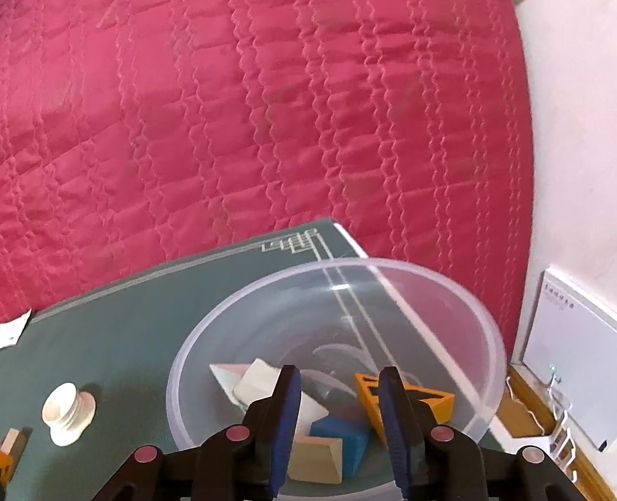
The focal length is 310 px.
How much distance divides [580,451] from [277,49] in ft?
3.661

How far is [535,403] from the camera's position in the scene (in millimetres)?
660

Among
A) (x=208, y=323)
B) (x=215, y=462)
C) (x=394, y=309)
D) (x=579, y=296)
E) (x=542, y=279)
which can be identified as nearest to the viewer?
(x=215, y=462)

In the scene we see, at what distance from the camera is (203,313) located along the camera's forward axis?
0.323 m

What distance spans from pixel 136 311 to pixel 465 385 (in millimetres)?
382

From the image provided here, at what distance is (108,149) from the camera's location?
1.380 ft

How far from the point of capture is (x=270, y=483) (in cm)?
6.0

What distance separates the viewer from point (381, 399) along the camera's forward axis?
0.097m

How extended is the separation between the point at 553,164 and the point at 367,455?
71.3 centimetres

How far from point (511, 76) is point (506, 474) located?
0.714m

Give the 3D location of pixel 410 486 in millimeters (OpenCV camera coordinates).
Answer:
(23, 55, 54)

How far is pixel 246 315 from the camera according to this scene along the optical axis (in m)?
0.263

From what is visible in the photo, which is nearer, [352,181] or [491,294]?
[352,181]

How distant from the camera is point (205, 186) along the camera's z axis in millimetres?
479

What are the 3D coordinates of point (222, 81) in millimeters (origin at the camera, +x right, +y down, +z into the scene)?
(-137, -267, 423)

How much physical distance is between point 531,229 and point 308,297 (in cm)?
65.1

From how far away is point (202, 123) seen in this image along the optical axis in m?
0.442

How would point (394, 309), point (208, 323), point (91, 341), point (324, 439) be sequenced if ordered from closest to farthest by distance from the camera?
point (324, 439)
point (208, 323)
point (394, 309)
point (91, 341)

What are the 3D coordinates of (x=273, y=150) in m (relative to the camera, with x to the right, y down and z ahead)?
(-0.058, -0.162, 0.479)

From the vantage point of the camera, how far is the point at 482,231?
1.917 ft

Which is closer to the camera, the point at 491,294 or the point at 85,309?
the point at 85,309

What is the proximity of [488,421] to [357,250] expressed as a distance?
290 mm
